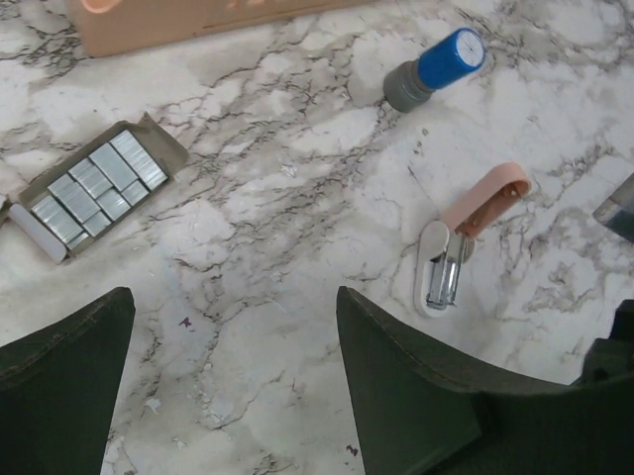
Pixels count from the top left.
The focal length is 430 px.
[request] What's the camera's distance to the small blue cylinder, in inches?
[reply] Its depth is about 10.1 inches.
[request] How wide does the small blue cylinder measure, in inches?
[reply] 1.0 inches
